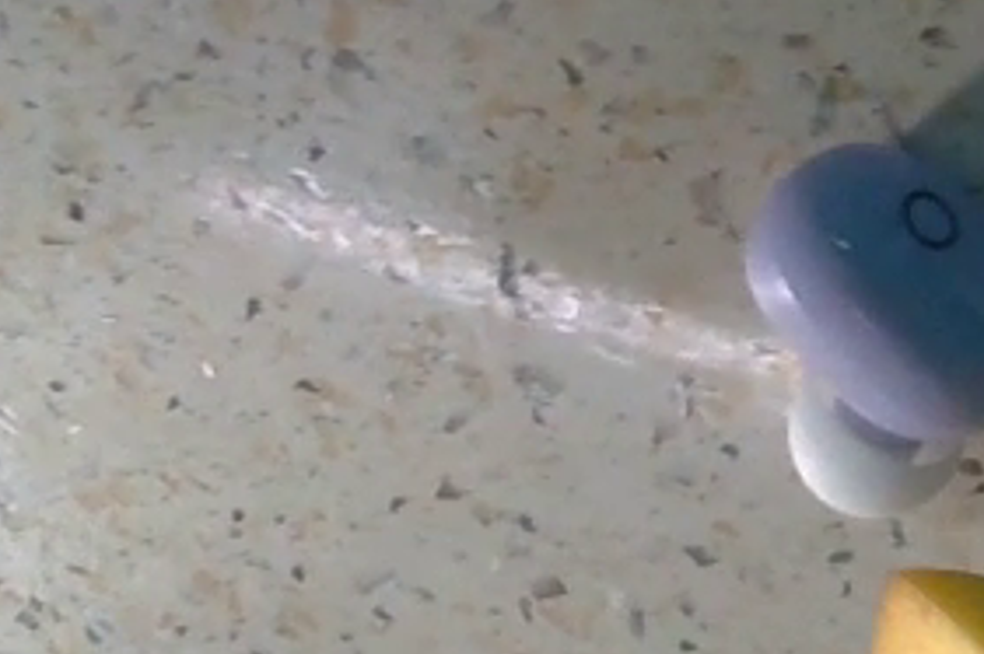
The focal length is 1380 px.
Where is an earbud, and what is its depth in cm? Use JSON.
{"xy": [915, 313], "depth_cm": 8.8}
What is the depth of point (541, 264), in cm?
11.5
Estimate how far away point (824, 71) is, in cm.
9.9
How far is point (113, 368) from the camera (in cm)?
14.4
